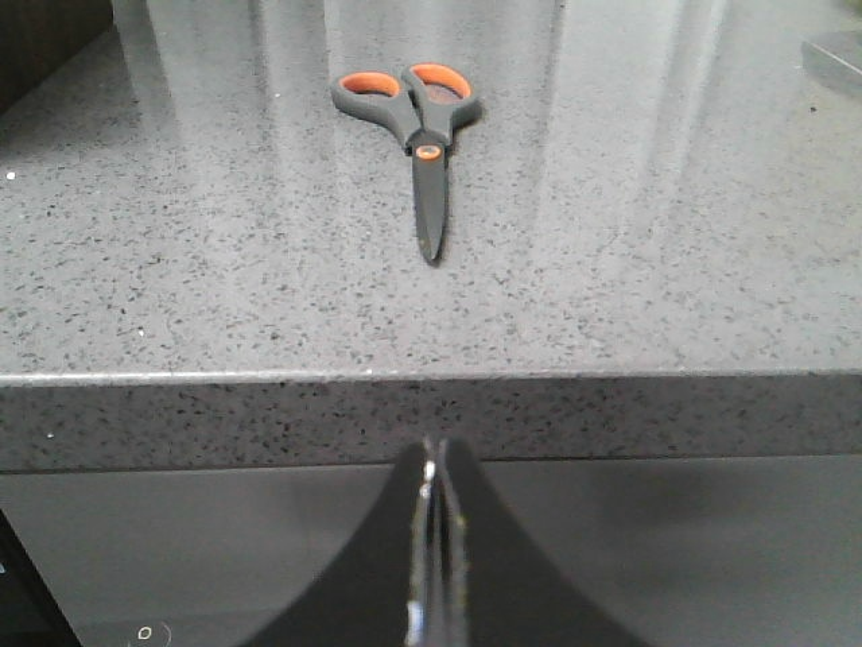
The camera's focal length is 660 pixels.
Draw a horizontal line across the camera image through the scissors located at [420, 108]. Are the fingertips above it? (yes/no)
No.
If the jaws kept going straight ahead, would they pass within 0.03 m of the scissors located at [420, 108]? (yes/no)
No.
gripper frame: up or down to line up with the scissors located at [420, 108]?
It's up in the gripper's frame.
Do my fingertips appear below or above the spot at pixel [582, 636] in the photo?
In the photo, the fingertips are above the spot at pixel [582, 636].
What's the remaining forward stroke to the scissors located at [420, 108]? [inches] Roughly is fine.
The scissors located at [420, 108] is 10 in ahead.
